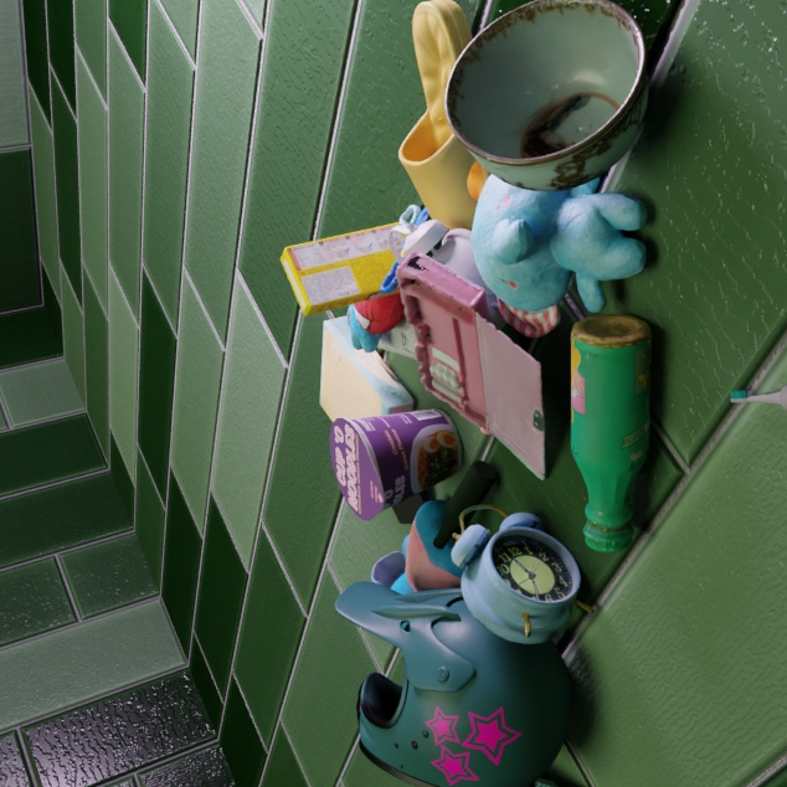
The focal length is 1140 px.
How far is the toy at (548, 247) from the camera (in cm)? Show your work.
Edge pixels: (472, 256), (646, 256)
True size ~ 14.8 cm
Size in pixels = 646 - 472 = 174 px
Distance from the camera = focal length * true size / size in pixels = 1140 * 14.8 / 174 = 97.0 cm
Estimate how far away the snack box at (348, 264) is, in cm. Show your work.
Edge pixels: (283, 269), (401, 242)
True size ~ 13.4 cm
Size in pixels = sqrt((401 - 283)**2 + (269 - 242)**2) = 121 px
Distance from the camera = focal length * true size / size in pixels = 1140 * 13.4 / 121 = 126.2 cm
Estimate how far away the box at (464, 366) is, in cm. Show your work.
Edge pixels: (399, 273), (546, 465)
True size ~ 23.4 cm
Size in pixels = sqrt((546 - 399)**2 + (465 - 273)**2) = 242 px
Distance from the camera = focal length * true size / size in pixels = 1140 * 23.4 / 242 = 110.2 cm
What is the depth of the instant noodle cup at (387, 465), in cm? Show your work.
Edge pixels: (330, 456), (461, 456)
True size ~ 15.1 cm
Size in pixels = 461 - 330 = 131 px
Distance from the camera = focal length * true size / size in pixels = 1140 * 15.1 / 131 = 131.4 cm
